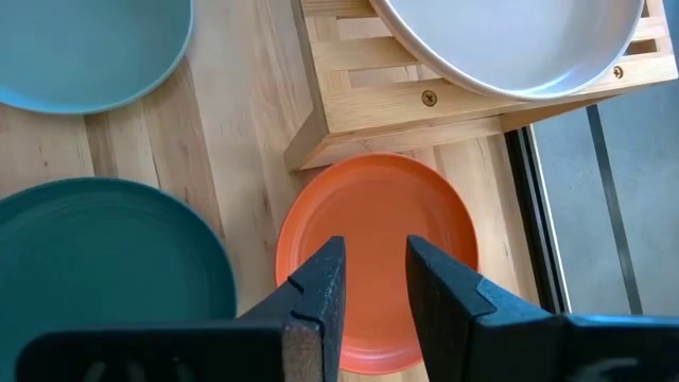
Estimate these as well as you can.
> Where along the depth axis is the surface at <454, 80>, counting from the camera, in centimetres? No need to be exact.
16
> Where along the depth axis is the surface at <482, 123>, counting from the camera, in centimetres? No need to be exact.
38
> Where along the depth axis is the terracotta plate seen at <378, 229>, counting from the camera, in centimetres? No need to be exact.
33
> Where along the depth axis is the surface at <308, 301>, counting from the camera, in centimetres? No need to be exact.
6
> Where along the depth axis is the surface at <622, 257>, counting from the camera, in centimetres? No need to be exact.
159
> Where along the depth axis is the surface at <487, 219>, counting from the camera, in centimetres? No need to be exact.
38
